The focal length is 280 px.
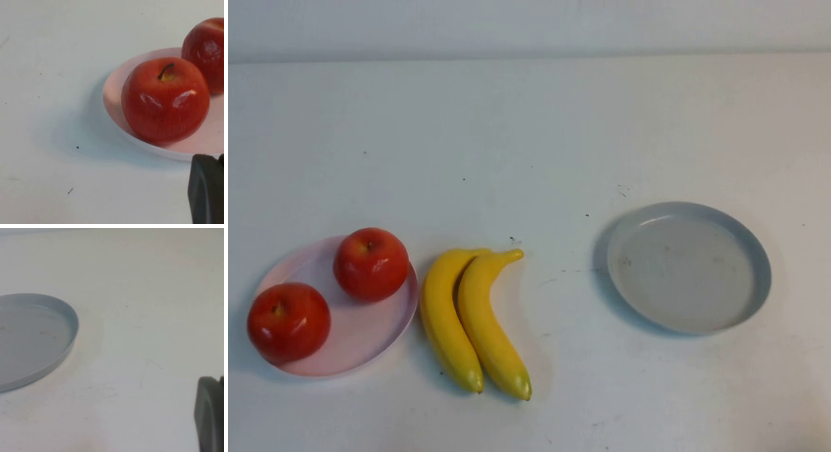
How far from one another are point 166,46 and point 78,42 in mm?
144

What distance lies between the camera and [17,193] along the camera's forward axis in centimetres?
26.1

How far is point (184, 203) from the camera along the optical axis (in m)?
0.237

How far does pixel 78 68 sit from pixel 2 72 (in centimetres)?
11.6

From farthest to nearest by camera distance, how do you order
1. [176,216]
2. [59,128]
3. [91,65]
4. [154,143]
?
1. [91,65]
2. [59,128]
3. [154,143]
4. [176,216]

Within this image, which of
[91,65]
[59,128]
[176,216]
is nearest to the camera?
[176,216]

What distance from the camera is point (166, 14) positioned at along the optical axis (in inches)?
20.05

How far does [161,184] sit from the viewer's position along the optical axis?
25.3 cm

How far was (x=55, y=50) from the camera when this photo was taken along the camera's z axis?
457mm

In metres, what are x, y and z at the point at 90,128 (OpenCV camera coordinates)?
(-0.024, 0.019, 0.314)

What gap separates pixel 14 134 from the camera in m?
0.320

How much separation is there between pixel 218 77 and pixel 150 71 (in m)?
0.095

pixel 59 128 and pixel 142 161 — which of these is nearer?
pixel 142 161

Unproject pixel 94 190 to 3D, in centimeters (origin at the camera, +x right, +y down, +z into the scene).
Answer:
(-1.6, 7.1, 25.4)

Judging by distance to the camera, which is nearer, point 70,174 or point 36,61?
point 70,174

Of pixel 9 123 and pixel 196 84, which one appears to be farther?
pixel 9 123

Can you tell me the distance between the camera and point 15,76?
0.411m

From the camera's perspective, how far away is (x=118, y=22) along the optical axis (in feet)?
1.664

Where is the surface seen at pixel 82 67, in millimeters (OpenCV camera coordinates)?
(-42, -65, 410)

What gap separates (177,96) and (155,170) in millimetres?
77

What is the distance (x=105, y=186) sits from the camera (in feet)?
0.841

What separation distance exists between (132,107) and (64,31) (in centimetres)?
31.3

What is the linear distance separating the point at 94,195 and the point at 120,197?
0.024 metres
